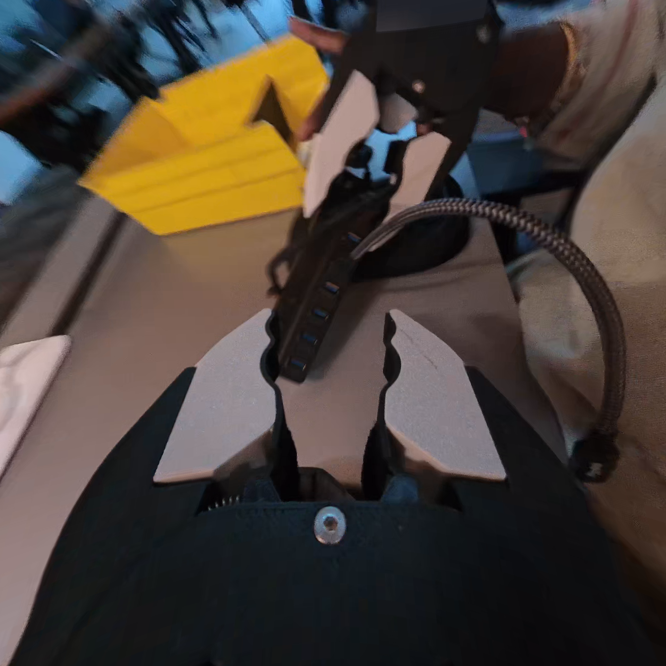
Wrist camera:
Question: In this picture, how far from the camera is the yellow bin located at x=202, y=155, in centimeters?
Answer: about 30.3 centimeters

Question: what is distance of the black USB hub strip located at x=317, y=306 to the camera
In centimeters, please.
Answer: about 21.2 centimeters

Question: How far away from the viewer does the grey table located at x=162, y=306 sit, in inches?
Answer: about 14.3 inches

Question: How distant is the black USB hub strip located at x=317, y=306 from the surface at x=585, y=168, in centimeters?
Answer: about 39.4 centimeters

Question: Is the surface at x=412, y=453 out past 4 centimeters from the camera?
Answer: yes

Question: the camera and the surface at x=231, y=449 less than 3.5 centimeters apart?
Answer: no

